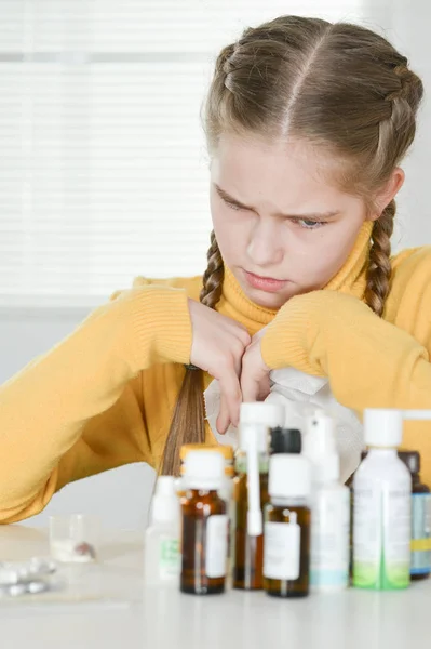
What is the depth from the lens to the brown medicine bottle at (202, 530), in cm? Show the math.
Edges: (204, 449), (204, 594)
True span parallel to the image plane ≈ 8.8 cm
Apparent span = 594 - 449 = 145 px
Focal length ≈ 1540 px
Distance from the camera = focal length × true span / apparent span = 1540 × 8.8 / 145 = 93.5 cm
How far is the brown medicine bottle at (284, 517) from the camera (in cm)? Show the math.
Edges: (287, 454), (286, 597)
True span parallel to the image plane ≈ 8.6 cm
Apparent span = √((287 - 286)² + (597 - 454)²) = 143 px
Distance from the camera = focal length × true span / apparent span = 1540 × 8.6 / 143 = 92.6 cm
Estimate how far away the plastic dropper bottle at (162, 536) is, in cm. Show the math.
Edges: (161, 475), (161, 584)
True span parallel to the image plane ≈ 6.8 cm
Apparent span = 584 - 475 = 109 px
Distance from the camera = focal length × true span / apparent span = 1540 × 6.8 / 109 = 96.1 cm
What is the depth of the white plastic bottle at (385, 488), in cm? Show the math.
Edges: (383, 409), (380, 590)
True span parallel to the image plane ≈ 11.1 cm
Apparent span = √((383 - 380)² + (590 - 409)²) = 181 px
Distance from the camera = focal length × true span / apparent span = 1540 × 11.1 / 181 = 94.4 cm
